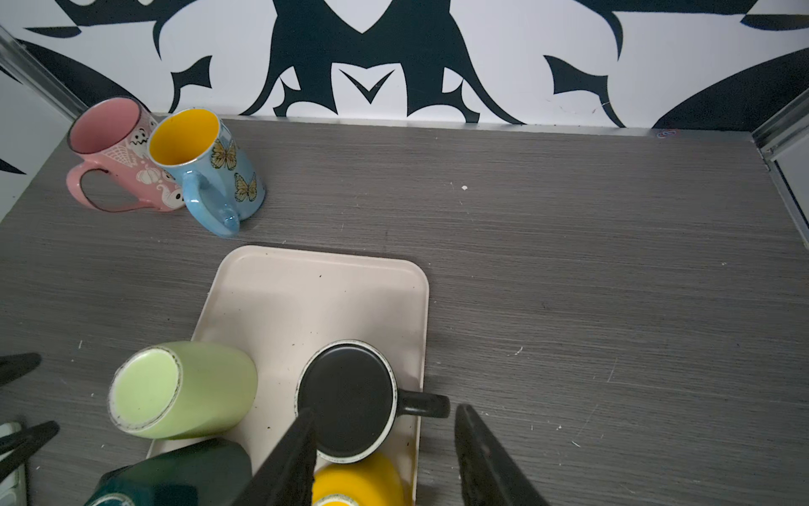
### If a cover slid in from the right edge of the image, would the handle at (417, 403) be hidden before or after the blue mug at (192, 146)?
Options: before | after
before

### If x increases rightward in the image, is the image x of the black mug at (355, 399) minus the image x of the green mug at (183, 387) positive or negative?
Options: positive | negative
positive

### Quick one: tapping the handle at (417, 403) to move it nearer the green mug at (183, 387). left or right side, as seen in the image?
Options: right | left
right

### Cutting a taut straight cable from the camera to each object, which object, the green mug at (183, 387) or the blue mug at (192, 146), gets the shorter cable?
Options: the green mug | the blue mug
the green mug

### If the pink mug at (108, 135) and the handle at (417, 403) swapped places, would the pink mug at (108, 135) end up farther from the camera than it is now?
Options: no | yes
no

### Were the black mug at (355, 399) swapped with the blue mug at (192, 146), would the black mug at (355, 399) move toward the right side of the frame?
Options: no | yes
no

